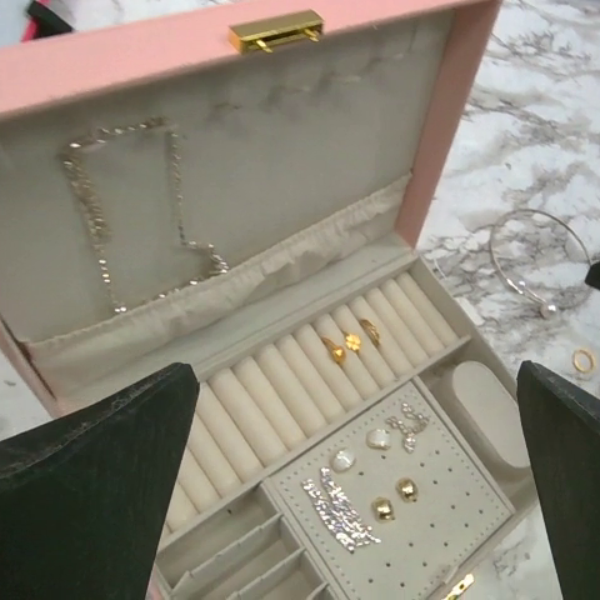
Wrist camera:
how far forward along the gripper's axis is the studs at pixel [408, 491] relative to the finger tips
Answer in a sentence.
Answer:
The gripper's remaining advance to be level with the studs at pixel [408, 491] is 31 millimeters.
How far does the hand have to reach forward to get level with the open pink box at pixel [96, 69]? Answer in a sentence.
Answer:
The axial distance from the jaws to the open pink box at pixel [96, 69] is 65 millimeters.
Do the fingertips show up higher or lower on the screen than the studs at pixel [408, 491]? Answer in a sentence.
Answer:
In the picture, the fingertips appear higher than the studs at pixel [408, 491].
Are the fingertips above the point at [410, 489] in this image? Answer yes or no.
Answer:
Yes.
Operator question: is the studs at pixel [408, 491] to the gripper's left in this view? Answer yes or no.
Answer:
no
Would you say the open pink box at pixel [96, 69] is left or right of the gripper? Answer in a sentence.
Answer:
Relative to the gripper, the open pink box at pixel [96, 69] is on the left.
